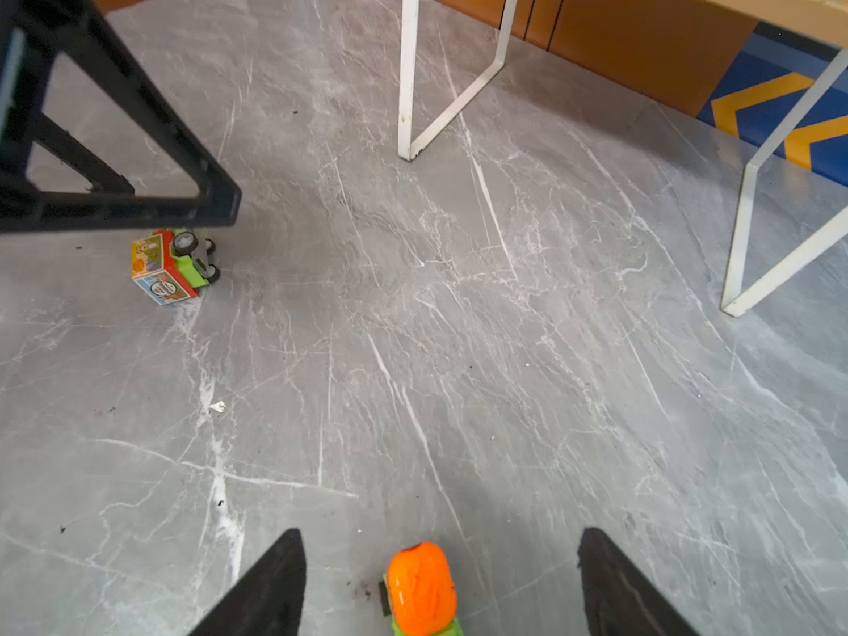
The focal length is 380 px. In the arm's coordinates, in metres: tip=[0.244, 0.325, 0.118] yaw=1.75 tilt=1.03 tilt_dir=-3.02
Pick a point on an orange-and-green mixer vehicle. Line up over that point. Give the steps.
Orange-and-green mixer vehicle: pixel (422, 602)
Going straight down, the gripper lands at: (421, 562)
Offset right in the picture ≈ 0.001 m
Offset up in the picture ≈ -0.013 m
Picture right, in the arm's axes = (cos(yaw), sin(yaw)) = (cos(1.75), sin(1.75)) = (-0.178, 0.984)
Picture up, in the arm's axes = (-sin(yaw), cos(yaw)) = (-0.984, -0.178)
Move = offset right · picture right + offset up · picture up = 0.001 · (-0.178, 0.984) + (-0.013) · (-0.984, -0.178) = (0.013, 0.003) m
Goal = tip + move = (0.244, 0.325) + (0.013, 0.003) = (0.257, 0.328) m
Distance to move = √(0.013² + 0.003²) = 0.013 m
Lined up before the move (within 0.02 m)? 0.013 < 0.02, so yes
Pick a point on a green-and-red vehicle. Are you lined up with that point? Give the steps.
Green-and-red vehicle: pixel (172, 268)
Going straight down, the gripper lands at: (421, 562)
Offset right in the picture ≈ -0.147 m
Offset up in the picture ≈ 0.139 m
Picture right, in the arm's axes = (cos(yaw), sin(yaw)) = (cos(1.75), sin(1.75)) = (-0.178, 0.984)
Picture up, in the arm's axes = (-sin(yaw), cos(yaw)) = (-0.984, -0.178)
Move = offset right · picture right + offset up · picture up = -0.147 · (-0.178, 0.984) + 0.139 · (-0.984, -0.178) = (-0.111, -0.169) m
Goal = tip + move = (0.244, 0.325) + (-0.111, -0.169) = (0.133, 0.156) m
Distance to move = √((-0.111)² + (-0.169)²) = 0.202 m
Lined up (within 0.02 m)? 0.202 ≥ 0.02, so no
